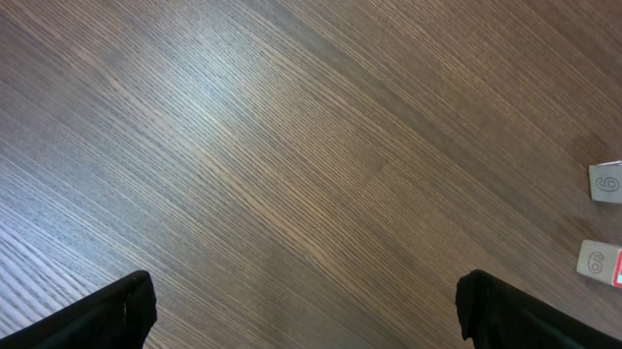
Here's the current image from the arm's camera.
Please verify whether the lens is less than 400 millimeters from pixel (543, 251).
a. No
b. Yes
b
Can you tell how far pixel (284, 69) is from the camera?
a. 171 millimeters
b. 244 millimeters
b
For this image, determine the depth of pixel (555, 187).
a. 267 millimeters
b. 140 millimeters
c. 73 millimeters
a
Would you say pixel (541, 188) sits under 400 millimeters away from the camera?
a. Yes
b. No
a
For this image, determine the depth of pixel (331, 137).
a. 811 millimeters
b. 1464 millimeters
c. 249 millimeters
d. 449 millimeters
c
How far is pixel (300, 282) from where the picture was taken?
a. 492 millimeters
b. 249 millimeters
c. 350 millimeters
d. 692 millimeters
b
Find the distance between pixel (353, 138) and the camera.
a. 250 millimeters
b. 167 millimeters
a
